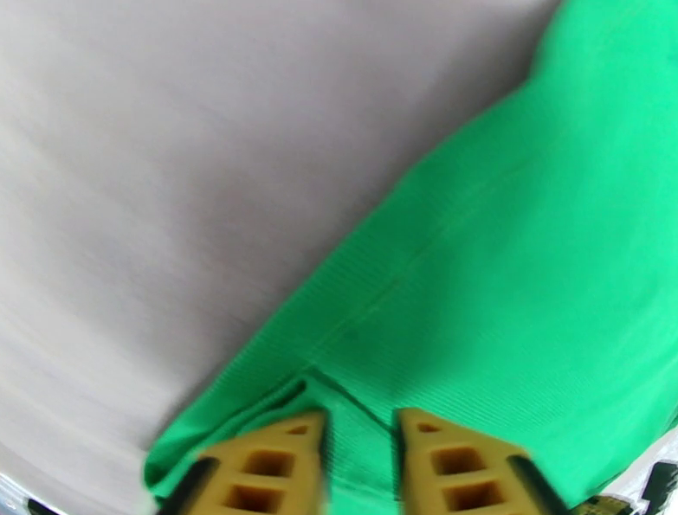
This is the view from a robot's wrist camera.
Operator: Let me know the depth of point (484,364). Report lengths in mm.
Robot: 99 mm
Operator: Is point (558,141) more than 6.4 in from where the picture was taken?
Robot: no
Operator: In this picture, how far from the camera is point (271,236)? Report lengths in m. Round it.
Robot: 0.07 m
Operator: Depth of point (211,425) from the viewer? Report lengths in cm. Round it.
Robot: 9 cm
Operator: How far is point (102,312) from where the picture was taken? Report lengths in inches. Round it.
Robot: 3 in
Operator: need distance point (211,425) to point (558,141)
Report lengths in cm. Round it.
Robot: 12 cm
